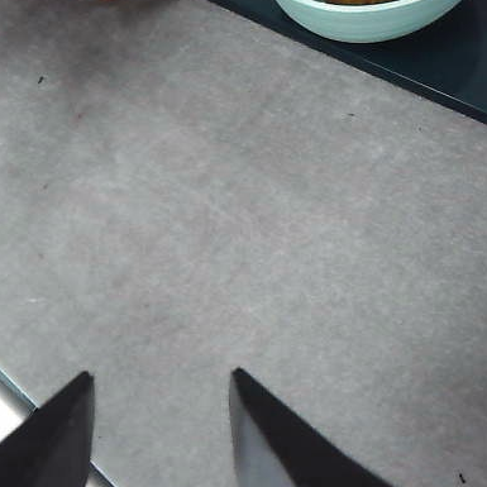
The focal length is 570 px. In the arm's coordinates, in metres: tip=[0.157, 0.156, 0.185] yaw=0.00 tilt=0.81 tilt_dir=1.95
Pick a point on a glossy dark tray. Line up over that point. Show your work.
Glossy dark tray: pixel (482, 61)
Spot straight below the gripper: (283, 434)
Gap right in the image ≈ 0.111 m
Gap up in the image ≈ 0.175 m
Image right, in the arm's axes = (cos(yaw), sin(yaw)) = (cos(0.00), sin(0.00)) = (1.000, 0.000)
Image up, in the arm's axes = (-sin(yaw), cos(yaw)) = (0.000, 1.000)
Move = gap right × image right + gap up × image up = 0.111 × (1.000, 0.000) + 0.175 × (0.000, 1.000) = (0.111, 0.175) m
New position = tip + move = (0.157, 0.156) + (0.111, 0.175) = (0.268, 0.331) m
Distance to move = √(0.111² + 0.175²) = 0.207 m
Lined up to begin with (within 0.02 m)? 0.207 ≥ 0.02, so no
